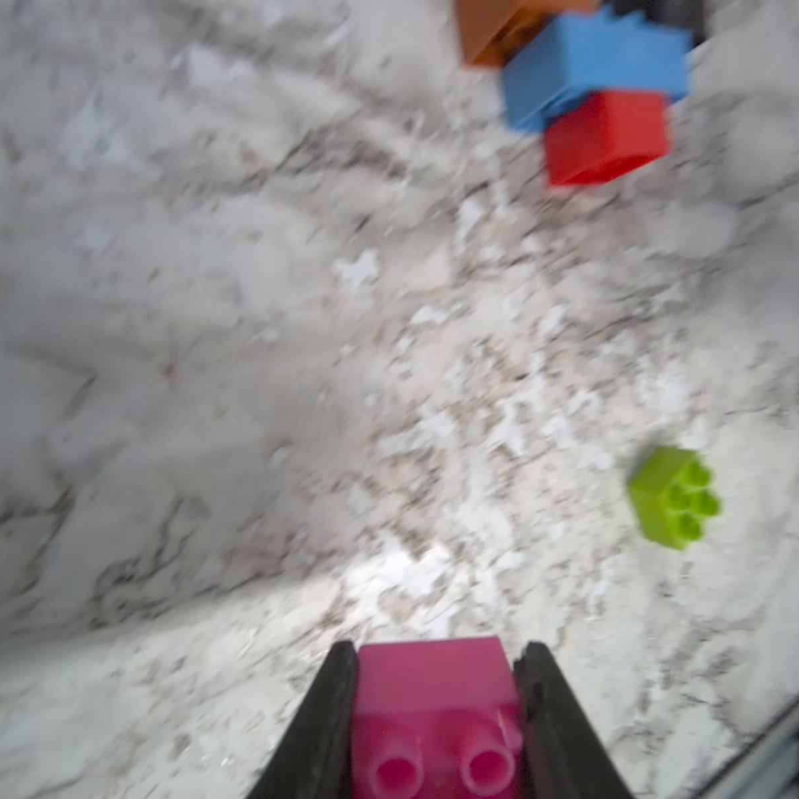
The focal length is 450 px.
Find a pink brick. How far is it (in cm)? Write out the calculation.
Position in the image: (435, 706)
Endpoints: (353, 718), (519, 718)
Size in pixels = 519 − 353 = 166 px
Real size ≈ 2.7 cm
Distance from the camera = focal length × real size ÷ size in pixels = 450 × 2.7 ÷ 166 = 7.3 cm
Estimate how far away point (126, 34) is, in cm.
10.9
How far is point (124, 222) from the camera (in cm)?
11.2
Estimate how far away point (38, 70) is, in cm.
10.2
